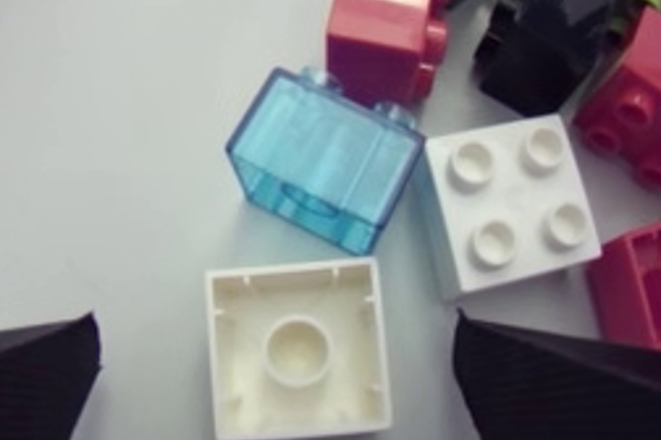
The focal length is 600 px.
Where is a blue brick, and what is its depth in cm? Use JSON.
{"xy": [326, 158], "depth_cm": 10.3}
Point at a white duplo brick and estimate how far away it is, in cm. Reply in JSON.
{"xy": [297, 352], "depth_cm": 10.5}
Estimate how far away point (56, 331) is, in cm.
9.1
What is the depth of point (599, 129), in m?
0.121
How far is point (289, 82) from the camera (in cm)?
10.8
